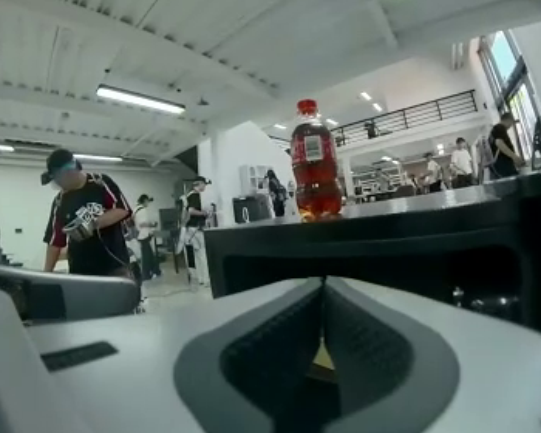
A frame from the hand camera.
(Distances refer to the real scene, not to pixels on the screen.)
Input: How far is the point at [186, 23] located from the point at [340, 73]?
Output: 1.94 metres
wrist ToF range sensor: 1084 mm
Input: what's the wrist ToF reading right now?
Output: The wrist ToF sensor reads 1084 mm.
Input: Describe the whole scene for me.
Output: A plastic bottle with a red cap and dark reddish-brown contents stands on a dark surface, just beyond a pair of closed gripper fingers. Behind it is a bright white room with ceiling lights and a railed upper level. Several people are standing around, including one at left in a cap and a dark T-shirt.
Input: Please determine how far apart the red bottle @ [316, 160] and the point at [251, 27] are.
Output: 2.43 metres
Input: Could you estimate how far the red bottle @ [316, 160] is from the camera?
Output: 0.28 metres
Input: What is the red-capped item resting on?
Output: A dark tabletop-like surface
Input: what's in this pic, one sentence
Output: A gripper's view of a red-capped plastic bottle on a dark surface, with people standing around a large white room behind it.
